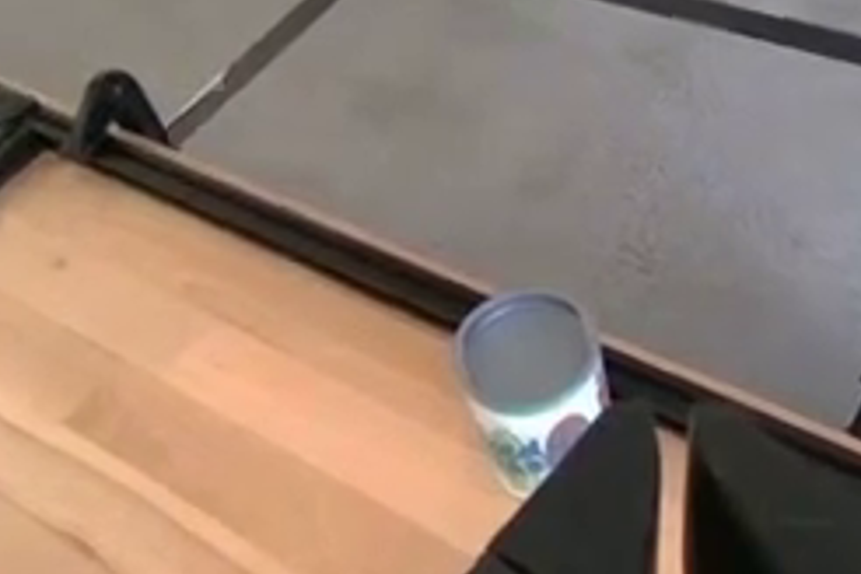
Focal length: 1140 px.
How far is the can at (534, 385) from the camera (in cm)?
48.9
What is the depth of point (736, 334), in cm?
164.4
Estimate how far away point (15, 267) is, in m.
0.695
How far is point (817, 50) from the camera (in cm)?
202.0
